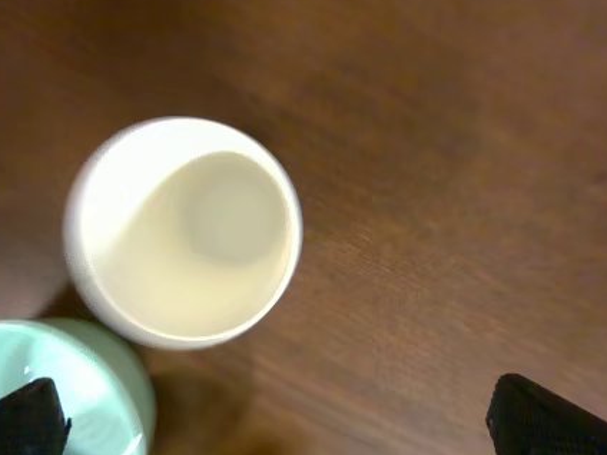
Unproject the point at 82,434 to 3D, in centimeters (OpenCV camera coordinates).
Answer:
(-12.4, 11.6, 25.1)

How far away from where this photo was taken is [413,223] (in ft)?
0.76

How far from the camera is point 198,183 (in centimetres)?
21.1

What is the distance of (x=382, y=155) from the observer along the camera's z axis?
0.23m

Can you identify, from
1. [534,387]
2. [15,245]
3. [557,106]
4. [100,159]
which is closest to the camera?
[534,387]

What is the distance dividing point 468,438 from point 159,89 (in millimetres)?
238

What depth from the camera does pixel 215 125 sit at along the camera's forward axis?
0.487 ft

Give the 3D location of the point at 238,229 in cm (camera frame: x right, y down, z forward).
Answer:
(-3.2, 0.1, 22.9)

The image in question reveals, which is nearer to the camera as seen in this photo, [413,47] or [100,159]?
[100,159]

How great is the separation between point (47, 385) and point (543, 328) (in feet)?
0.73

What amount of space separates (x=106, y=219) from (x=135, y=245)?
22 mm

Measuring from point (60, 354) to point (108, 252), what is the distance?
0.11m

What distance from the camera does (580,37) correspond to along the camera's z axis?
0.22 meters

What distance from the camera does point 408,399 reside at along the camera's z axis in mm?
239

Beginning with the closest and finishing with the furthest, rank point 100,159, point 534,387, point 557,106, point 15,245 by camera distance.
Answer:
point 534,387 < point 100,159 < point 557,106 < point 15,245

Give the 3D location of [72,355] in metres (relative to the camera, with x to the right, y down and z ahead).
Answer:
(-0.126, 0.070, 0.245)

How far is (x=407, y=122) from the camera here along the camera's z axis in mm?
227

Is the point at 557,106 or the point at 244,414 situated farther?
the point at 244,414

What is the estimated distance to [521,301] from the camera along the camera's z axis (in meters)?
0.23

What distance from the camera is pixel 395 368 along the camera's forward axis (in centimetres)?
23.8

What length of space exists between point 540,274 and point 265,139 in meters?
0.15

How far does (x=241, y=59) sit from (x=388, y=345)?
16.1 cm
